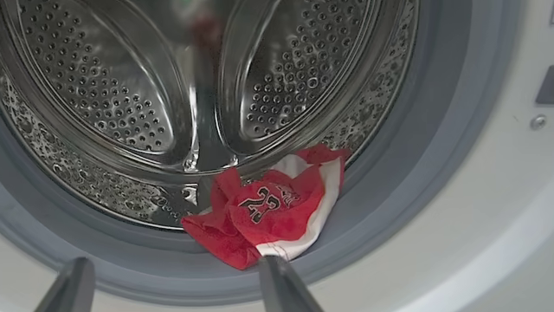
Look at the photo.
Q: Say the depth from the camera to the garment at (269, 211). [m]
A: About 0.303 meters
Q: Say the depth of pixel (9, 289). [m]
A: About 0.271 meters
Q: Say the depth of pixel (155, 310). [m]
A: About 0.309 meters
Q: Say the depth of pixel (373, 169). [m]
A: About 0.288 meters
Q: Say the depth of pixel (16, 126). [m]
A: About 0.277 meters
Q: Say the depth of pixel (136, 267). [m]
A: About 0.289 meters
